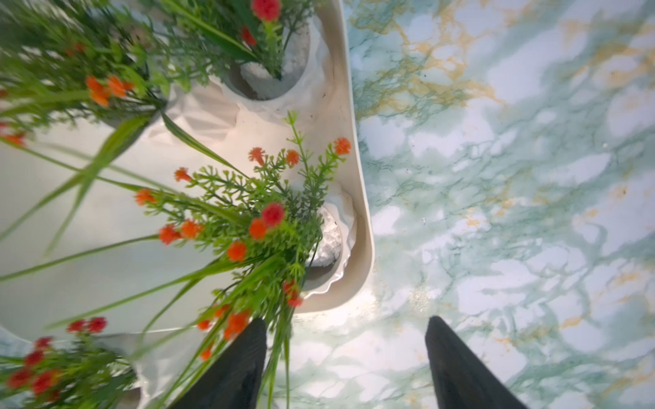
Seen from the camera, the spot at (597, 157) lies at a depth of 23.3cm.
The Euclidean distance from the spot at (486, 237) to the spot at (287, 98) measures 24.1cm.
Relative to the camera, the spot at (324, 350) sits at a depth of 28.3cm.
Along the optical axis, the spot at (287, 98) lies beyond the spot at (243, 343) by 8.1cm.
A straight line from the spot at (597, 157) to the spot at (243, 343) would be 34.5cm long.
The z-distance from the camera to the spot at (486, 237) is 25.0cm.
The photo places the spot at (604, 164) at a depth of 23.3cm.
